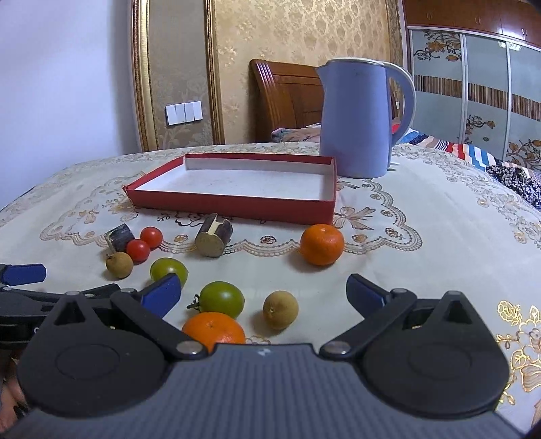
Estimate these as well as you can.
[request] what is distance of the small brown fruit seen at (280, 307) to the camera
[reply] It's roughly 17.4 cm from the lens.
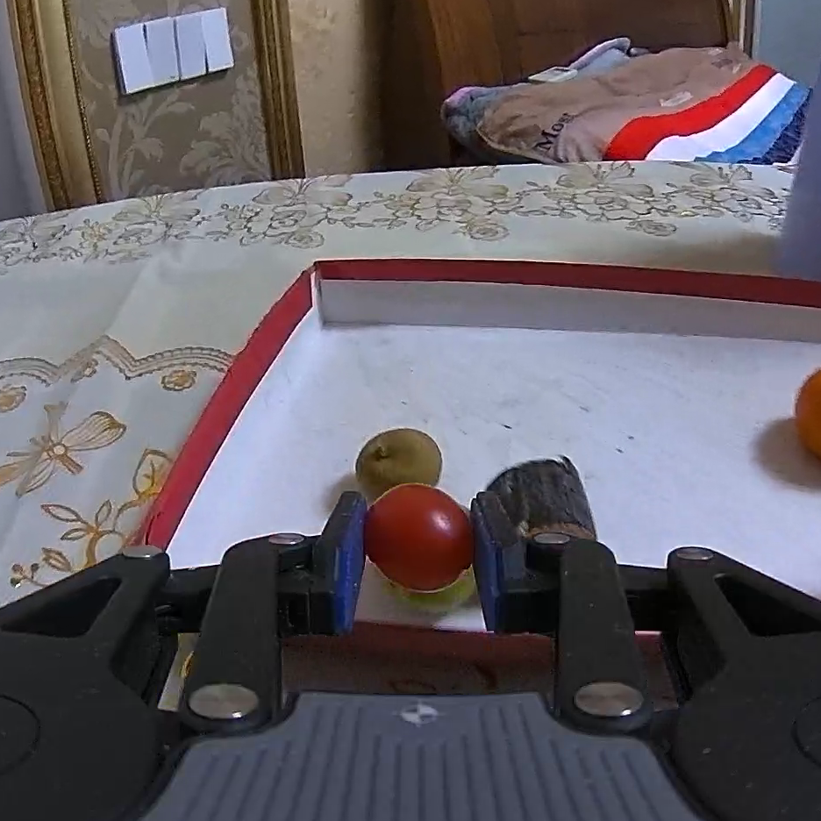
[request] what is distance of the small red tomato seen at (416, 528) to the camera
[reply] It's roughly 13.6 cm from the lens.
